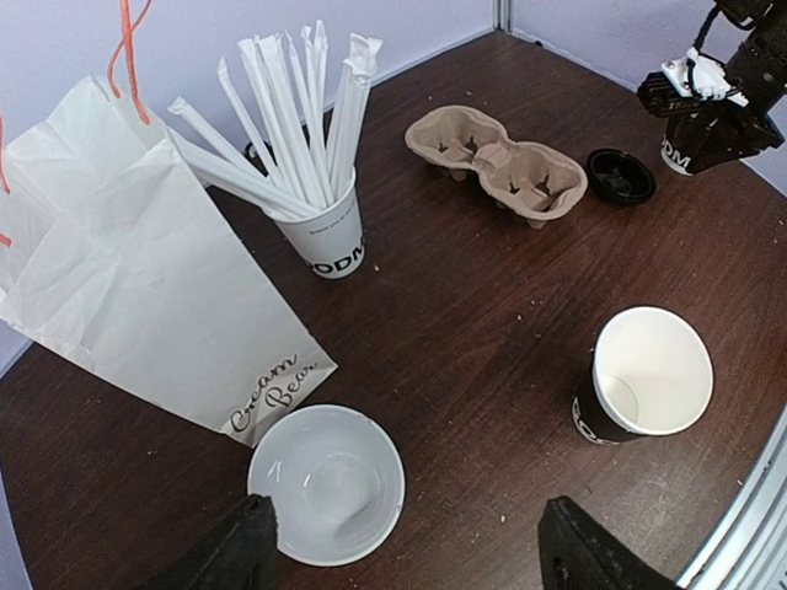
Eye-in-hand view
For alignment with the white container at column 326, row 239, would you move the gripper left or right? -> Left.
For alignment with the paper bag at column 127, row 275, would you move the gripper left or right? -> Left.
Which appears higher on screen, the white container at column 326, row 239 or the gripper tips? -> The white container at column 326, row 239.
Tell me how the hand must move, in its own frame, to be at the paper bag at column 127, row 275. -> 5.4 inches left, 1.2 inches up, 3.8 inches forward.
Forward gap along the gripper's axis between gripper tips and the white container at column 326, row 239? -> 11.3 inches.
